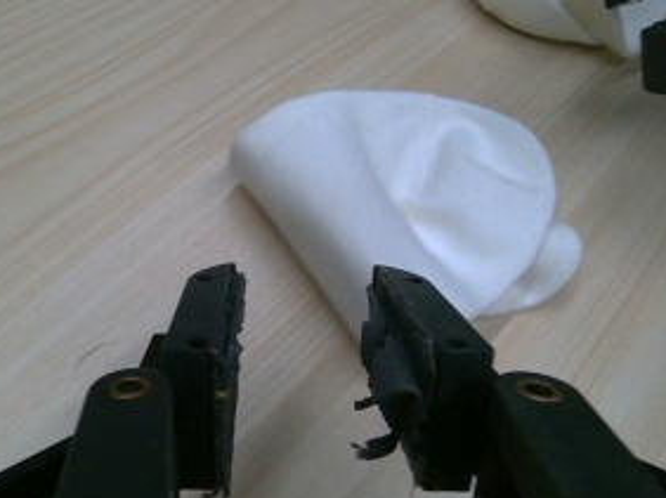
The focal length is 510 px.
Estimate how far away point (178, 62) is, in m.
0.202
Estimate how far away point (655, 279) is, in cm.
16.7
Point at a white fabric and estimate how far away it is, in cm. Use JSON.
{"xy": [400, 180], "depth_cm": 16.6}
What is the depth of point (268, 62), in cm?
20.6
